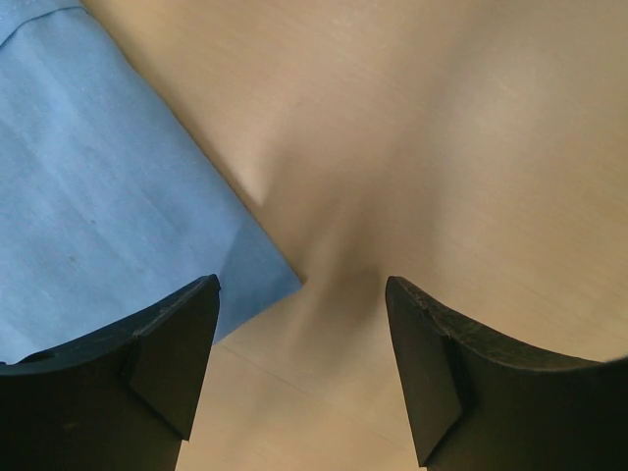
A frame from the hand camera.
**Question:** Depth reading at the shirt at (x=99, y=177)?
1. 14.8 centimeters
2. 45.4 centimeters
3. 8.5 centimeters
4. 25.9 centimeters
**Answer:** 1

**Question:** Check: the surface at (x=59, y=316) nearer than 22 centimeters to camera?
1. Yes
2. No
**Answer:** 1

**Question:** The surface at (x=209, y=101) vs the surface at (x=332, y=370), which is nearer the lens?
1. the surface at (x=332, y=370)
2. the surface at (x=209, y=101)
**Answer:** 2

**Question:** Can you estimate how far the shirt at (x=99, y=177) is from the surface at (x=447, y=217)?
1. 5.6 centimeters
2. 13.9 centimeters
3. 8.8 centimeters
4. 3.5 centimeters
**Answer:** 2

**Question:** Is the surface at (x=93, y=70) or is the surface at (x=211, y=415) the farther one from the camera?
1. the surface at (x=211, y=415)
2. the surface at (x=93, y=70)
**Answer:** 1

